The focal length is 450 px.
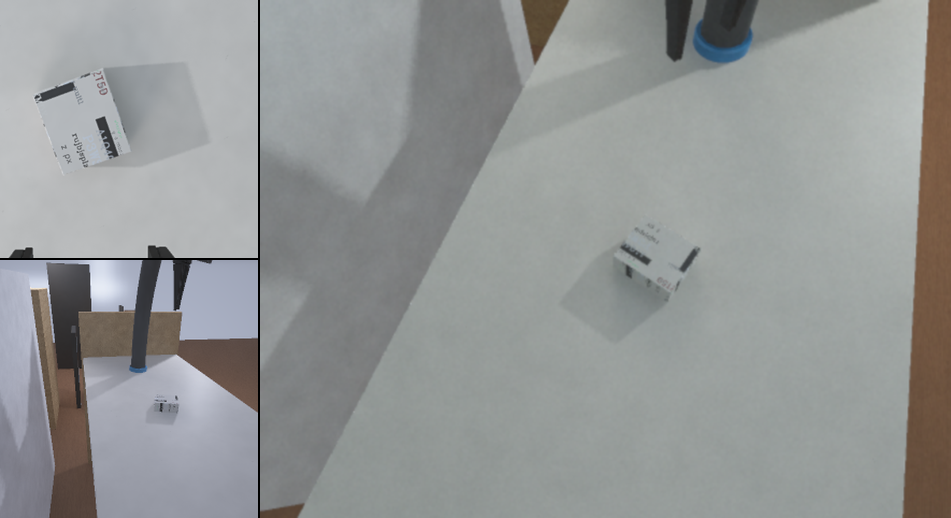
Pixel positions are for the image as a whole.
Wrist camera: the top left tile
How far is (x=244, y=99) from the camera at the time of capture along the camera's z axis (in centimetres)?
46.1

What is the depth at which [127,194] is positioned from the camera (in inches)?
18.39

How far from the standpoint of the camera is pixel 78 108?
16.34 inches

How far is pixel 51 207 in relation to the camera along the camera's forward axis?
1.518ft

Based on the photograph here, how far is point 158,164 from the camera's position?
46.5cm

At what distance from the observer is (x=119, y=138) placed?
42.3 cm

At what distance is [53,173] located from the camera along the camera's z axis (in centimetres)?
45.7

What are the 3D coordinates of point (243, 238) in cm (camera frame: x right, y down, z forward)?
(12.0, 11.6, 48.5)

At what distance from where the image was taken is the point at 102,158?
42.4 centimetres

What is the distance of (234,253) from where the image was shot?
1.599 feet
